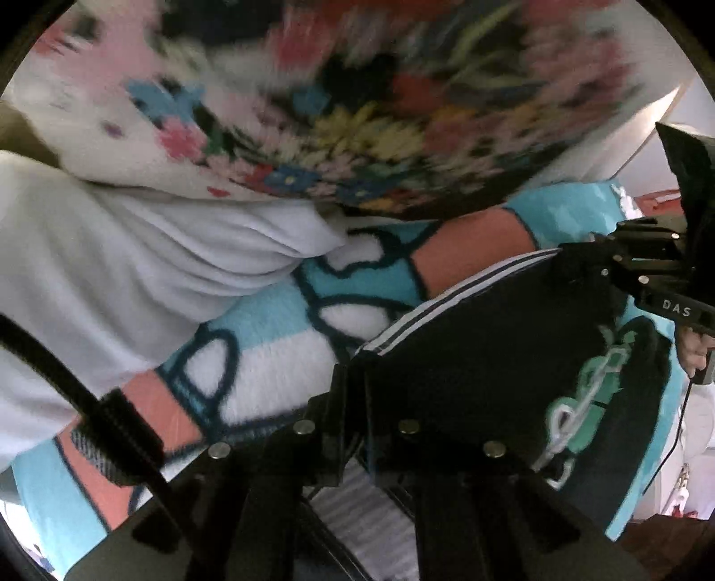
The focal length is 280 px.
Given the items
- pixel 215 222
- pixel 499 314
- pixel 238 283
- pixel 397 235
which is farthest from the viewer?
pixel 397 235

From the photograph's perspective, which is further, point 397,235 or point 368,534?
point 397,235

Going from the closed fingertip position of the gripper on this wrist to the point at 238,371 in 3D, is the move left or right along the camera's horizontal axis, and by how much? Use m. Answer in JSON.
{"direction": "left", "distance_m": 0.064}

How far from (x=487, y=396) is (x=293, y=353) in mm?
111

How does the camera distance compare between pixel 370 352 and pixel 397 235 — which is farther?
pixel 397 235

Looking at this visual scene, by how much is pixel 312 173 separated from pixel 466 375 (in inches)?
4.88

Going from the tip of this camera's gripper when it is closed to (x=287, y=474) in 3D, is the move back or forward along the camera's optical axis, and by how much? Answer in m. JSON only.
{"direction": "back", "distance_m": 0.073}

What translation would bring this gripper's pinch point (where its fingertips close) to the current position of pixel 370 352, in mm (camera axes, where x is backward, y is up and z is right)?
(-1, 9, 8)

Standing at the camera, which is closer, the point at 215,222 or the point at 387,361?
the point at 215,222

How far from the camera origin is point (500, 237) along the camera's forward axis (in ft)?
0.66

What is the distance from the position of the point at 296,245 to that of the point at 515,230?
195 mm

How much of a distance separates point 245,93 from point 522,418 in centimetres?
18.3

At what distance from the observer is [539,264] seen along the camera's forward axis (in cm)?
17.0

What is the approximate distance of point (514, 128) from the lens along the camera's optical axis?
6.1 cm

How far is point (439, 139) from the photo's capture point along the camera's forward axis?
0.07 meters

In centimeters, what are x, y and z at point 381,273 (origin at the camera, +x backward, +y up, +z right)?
(-17.1, 1.7, 1.7)

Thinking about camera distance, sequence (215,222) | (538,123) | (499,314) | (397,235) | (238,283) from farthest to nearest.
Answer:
(397,235), (499,314), (238,283), (215,222), (538,123)

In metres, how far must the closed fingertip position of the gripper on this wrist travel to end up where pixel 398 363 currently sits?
0.02

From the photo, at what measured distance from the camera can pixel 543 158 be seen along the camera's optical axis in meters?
0.09

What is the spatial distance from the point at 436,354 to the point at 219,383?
120 millimetres

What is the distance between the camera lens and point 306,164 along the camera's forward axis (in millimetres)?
71

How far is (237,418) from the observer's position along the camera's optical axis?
128 mm

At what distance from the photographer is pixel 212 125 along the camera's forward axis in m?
0.05

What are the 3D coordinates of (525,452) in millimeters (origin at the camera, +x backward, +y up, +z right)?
(-116, -87, 97)

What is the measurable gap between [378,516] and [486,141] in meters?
0.17

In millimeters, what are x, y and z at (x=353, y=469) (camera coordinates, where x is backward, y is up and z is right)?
(-117, -84, -1)

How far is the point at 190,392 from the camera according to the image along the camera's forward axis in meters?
0.13
